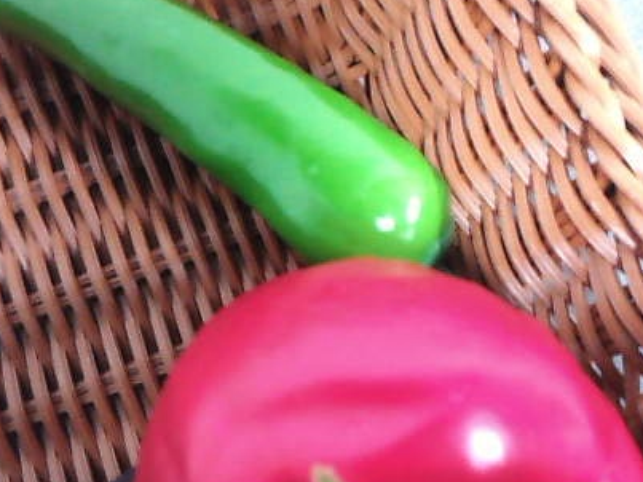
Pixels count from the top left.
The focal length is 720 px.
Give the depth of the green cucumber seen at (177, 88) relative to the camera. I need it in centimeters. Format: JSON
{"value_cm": 14.2}
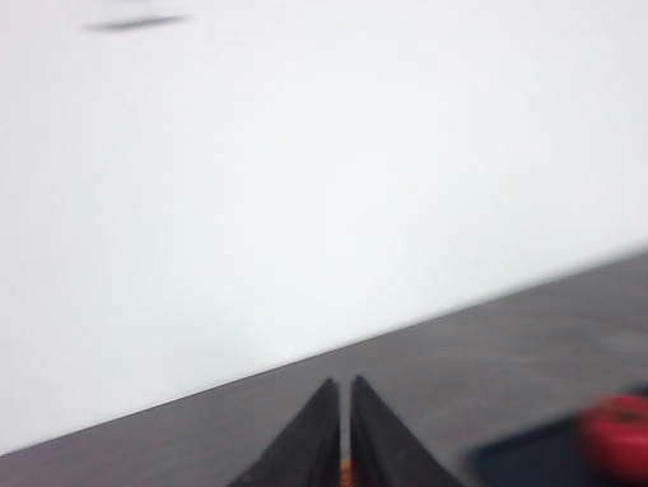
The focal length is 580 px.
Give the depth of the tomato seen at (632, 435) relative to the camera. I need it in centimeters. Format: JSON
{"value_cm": 48.9}
